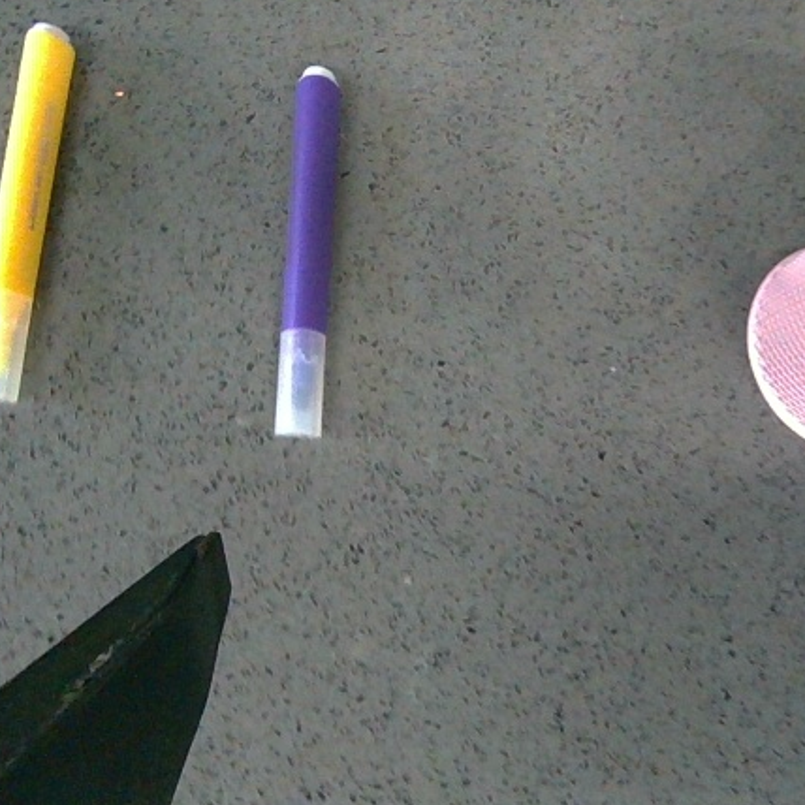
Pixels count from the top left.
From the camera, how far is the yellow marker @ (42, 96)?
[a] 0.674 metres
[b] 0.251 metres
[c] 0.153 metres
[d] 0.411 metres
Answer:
b
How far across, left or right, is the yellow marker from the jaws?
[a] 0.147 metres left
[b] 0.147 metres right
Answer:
a
